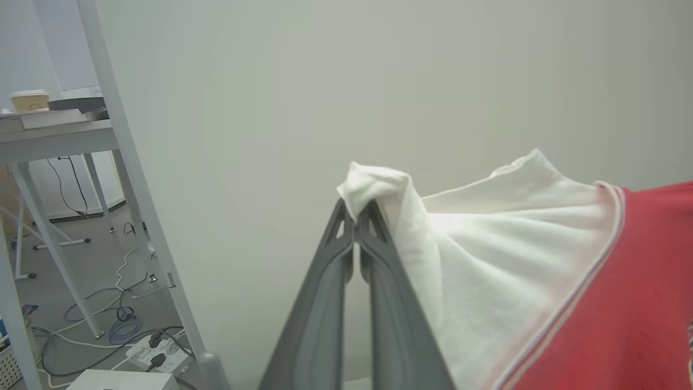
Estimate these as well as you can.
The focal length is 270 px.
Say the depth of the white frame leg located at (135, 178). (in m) 0.439
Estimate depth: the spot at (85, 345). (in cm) 91.2
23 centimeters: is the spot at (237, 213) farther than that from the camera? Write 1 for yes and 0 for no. 1
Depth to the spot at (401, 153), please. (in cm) 46.5
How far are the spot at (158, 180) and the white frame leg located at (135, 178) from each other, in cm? 3.6
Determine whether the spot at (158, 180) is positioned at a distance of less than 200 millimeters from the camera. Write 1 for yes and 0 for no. 0
